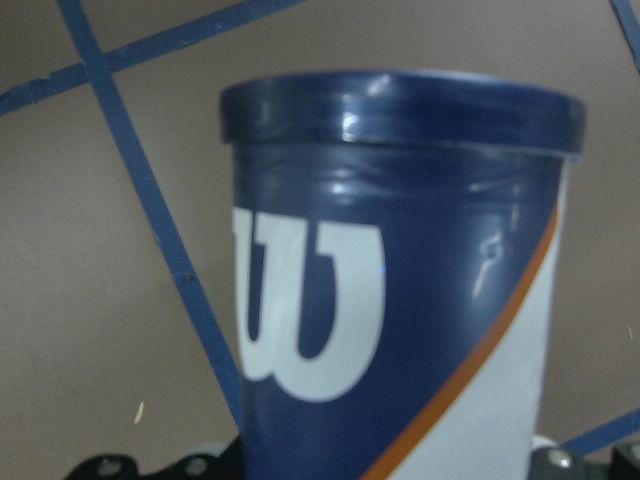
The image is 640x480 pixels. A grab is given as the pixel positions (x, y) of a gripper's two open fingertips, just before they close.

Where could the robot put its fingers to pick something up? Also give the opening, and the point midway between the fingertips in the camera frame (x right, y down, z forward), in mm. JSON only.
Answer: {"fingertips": [[542, 130], [564, 74]], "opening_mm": 28, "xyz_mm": [106, -64, 212]}

